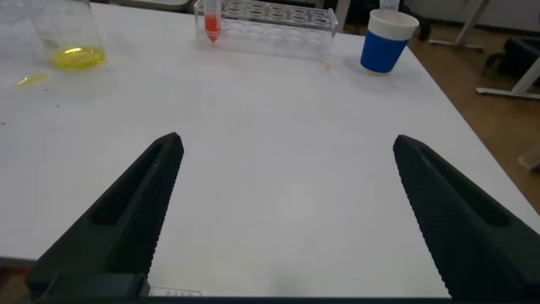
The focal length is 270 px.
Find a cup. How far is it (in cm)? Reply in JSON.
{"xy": [392, 25], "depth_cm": 42.0}
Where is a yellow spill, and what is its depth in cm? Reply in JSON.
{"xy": [32, 79], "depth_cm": 38.2}
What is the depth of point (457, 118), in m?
0.41
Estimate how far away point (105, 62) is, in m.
0.44
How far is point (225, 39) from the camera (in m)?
0.53
